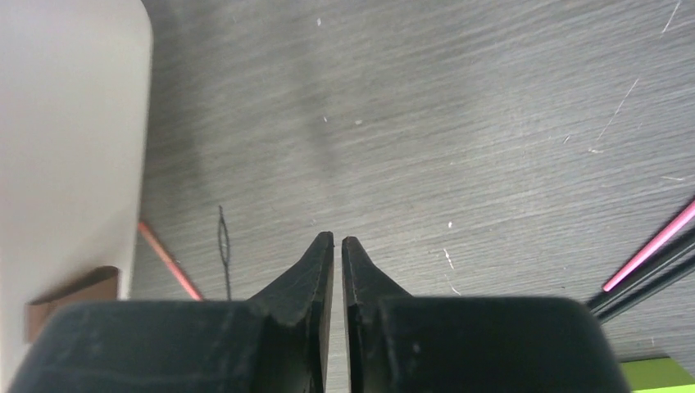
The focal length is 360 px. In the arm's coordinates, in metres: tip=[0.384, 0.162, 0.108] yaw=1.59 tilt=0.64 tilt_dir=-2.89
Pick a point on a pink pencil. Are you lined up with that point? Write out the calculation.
Pink pencil: pixel (686, 214)
Spot straight below the gripper: (362, 193)
Offset right in the picture ≈ 0.194 m
Offset up in the picture ≈ -0.006 m
Picture right, in the arm's axes = (cos(yaw), sin(yaw)) = (cos(1.59), sin(1.59)) = (-0.019, 1.000)
Picture up, in the arm's axes = (-sin(yaw), cos(yaw)) = (-1.000, -0.019)
Move = offset right · picture right + offset up · picture up = 0.194 · (-0.019, 1.000) + (-0.006) · (-1.000, -0.019) = (0.002, 0.194) m
New position = tip + move = (0.384, 0.162) + (0.002, 0.194) = (0.386, 0.356) m
Length of the move = √(0.002² + 0.194²) = 0.194 m
Lined up (within 0.02 m)? 0.194 ≥ 0.02, so no
